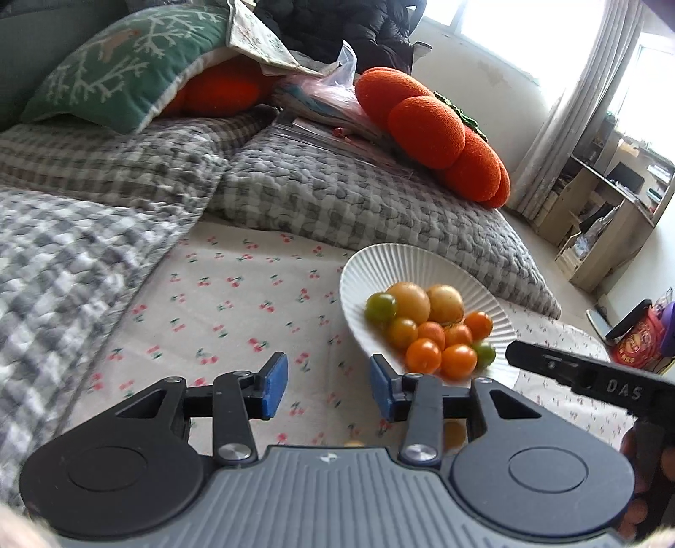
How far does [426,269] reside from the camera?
0.37 m

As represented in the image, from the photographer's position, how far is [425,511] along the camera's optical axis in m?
0.04

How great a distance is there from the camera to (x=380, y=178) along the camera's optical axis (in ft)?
1.42

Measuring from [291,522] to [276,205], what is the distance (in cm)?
35.5

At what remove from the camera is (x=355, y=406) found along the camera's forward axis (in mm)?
248

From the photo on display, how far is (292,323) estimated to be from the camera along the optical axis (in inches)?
11.48

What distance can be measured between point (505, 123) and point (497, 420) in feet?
8.19

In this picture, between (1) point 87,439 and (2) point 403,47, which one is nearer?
(1) point 87,439

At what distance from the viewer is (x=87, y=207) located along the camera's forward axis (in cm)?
24.3

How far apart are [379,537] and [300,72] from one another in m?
0.61

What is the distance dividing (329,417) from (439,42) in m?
2.35

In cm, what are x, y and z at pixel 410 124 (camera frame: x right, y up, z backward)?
(12.7, 24.7, -41.8)

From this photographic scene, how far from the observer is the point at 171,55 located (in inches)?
11.60

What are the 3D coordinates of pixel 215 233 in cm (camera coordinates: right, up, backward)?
(-12.9, 6.4, -34.6)

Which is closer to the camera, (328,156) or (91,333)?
(91,333)

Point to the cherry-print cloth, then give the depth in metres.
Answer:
(236, 303), 0.288 metres

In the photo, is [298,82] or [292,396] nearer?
[292,396]

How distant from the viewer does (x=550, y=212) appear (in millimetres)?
1867
